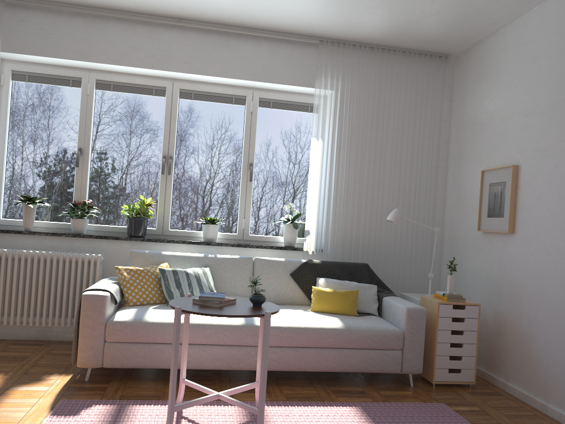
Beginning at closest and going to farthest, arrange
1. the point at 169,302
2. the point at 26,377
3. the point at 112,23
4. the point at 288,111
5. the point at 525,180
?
the point at 169,302, the point at 26,377, the point at 525,180, the point at 112,23, the point at 288,111

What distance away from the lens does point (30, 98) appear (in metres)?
4.50

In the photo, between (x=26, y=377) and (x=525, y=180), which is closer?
(x=26, y=377)

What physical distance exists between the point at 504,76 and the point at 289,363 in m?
2.88

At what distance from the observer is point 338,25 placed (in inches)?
170

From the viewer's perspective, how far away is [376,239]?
4.69 m

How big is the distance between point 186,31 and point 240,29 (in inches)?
19.3

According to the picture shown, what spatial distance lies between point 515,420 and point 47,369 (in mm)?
3176

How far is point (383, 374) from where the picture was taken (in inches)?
153

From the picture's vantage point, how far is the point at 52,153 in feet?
14.8

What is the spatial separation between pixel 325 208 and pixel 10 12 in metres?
3.22

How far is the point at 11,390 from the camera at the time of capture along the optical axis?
3.03 m

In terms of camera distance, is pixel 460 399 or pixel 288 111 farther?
pixel 288 111

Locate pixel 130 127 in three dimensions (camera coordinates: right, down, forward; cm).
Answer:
(-143, -79, 464)

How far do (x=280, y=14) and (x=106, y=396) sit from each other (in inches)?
127

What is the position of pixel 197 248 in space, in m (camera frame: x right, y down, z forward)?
(-0.78, 0.33, 4.47)

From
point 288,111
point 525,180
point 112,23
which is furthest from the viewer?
point 288,111

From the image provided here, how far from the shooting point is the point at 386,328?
11.8 ft

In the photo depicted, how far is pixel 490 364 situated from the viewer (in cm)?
393

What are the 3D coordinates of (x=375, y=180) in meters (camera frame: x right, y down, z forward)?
(0.89, -0.30, 4.70)

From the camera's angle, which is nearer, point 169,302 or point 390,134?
point 169,302

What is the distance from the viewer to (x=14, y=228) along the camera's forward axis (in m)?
4.43

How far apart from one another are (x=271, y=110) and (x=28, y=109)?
2.23 metres
